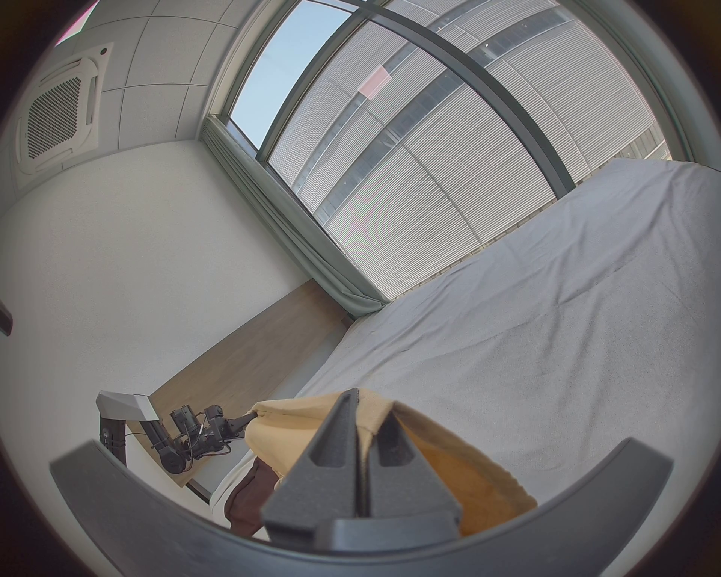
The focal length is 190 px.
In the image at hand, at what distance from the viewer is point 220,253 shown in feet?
3.71

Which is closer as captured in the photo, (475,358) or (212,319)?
(475,358)

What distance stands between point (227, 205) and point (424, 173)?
148.2 cm

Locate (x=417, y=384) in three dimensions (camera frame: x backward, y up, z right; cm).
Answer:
(-45.1, -24.2, 14.6)

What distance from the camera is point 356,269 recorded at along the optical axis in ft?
4.36

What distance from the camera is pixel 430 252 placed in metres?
1.17

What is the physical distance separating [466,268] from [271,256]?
1296mm

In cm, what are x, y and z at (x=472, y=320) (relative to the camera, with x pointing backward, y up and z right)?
(-50.6, -9.3, 32.4)

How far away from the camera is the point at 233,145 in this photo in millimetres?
1253

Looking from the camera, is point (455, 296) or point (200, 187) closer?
point (455, 296)

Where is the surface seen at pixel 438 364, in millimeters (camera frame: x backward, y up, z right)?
(-461, -194, 205)

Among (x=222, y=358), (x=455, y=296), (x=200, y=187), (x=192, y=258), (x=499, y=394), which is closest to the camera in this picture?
(x=499, y=394)

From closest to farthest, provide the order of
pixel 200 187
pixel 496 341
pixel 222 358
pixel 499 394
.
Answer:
pixel 499 394
pixel 496 341
pixel 222 358
pixel 200 187

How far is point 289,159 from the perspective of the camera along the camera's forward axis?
135.5cm

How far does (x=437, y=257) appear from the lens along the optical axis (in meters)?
1.17

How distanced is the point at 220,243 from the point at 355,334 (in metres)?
1.11

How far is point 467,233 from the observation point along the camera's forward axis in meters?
1.03

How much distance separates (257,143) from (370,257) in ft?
5.03

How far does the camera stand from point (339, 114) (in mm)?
1035

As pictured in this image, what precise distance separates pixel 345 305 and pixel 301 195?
935 millimetres

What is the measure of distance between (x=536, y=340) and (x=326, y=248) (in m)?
1.24

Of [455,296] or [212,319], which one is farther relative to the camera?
[212,319]

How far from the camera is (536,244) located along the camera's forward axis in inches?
20.73
